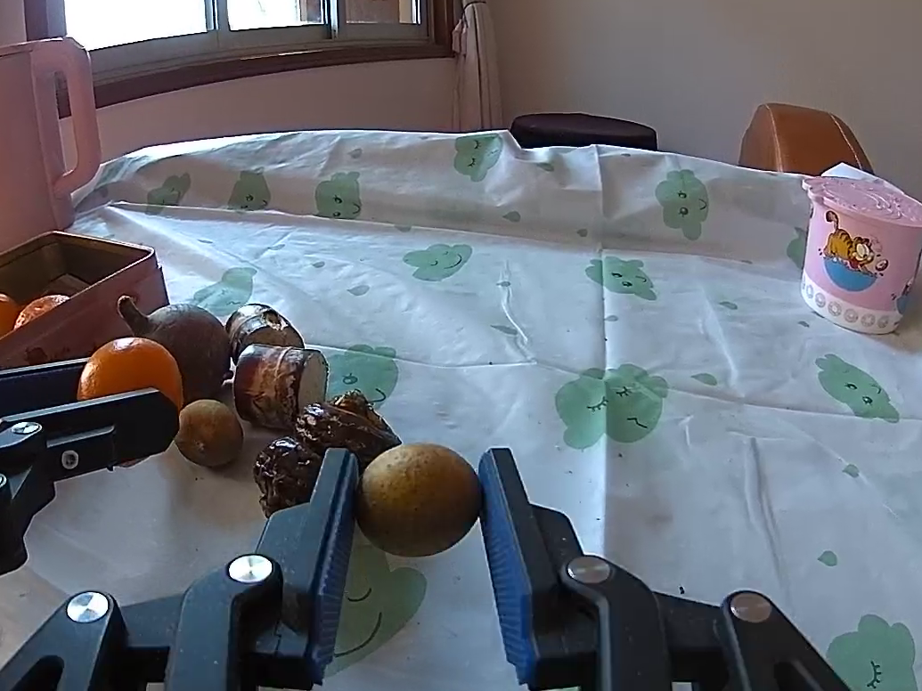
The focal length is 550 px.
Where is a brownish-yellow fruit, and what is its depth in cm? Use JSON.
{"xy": [418, 499], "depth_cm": 10.5}
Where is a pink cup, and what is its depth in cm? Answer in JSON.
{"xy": [868, 230], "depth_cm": 24.4}
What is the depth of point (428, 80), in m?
2.172
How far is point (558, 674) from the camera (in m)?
0.065
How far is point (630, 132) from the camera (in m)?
1.870
